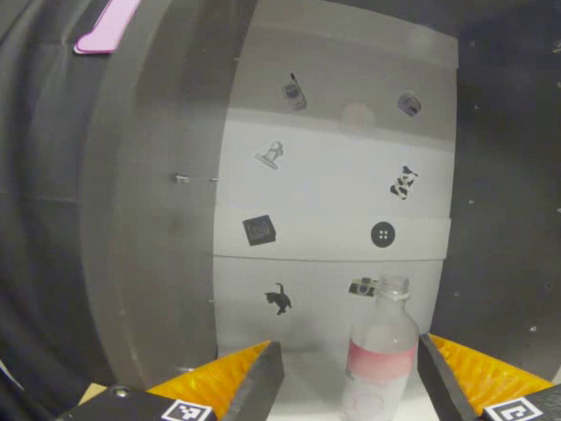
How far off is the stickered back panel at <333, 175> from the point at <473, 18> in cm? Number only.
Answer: 40
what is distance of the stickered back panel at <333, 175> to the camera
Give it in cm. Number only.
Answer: 46
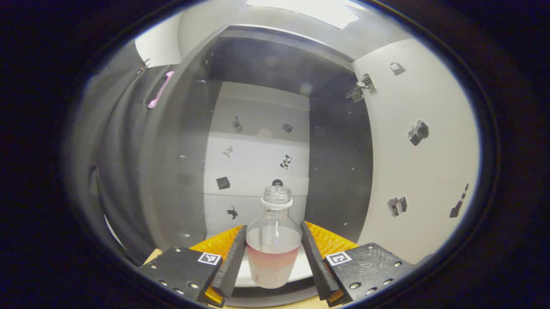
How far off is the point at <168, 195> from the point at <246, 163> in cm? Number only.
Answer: 34
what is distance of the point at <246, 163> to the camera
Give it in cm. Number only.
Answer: 48
